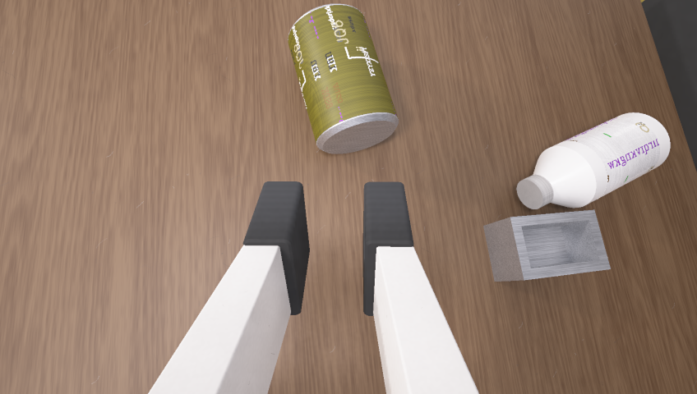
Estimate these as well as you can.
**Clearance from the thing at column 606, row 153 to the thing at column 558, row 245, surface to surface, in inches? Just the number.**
0.2

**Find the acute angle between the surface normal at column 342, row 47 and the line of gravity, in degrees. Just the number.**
5

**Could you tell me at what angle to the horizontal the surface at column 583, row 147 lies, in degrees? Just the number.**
35

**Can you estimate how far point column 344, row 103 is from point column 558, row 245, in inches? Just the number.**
9.9

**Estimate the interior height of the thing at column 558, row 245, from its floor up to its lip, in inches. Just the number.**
1.4

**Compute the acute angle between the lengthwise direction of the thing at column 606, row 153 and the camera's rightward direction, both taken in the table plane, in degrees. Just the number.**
25

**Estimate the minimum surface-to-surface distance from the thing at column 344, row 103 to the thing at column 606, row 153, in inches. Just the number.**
5.1

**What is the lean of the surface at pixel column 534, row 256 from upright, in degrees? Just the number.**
90

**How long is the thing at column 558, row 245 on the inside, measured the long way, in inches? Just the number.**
2.7

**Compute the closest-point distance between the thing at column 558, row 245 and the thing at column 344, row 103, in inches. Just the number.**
4.9

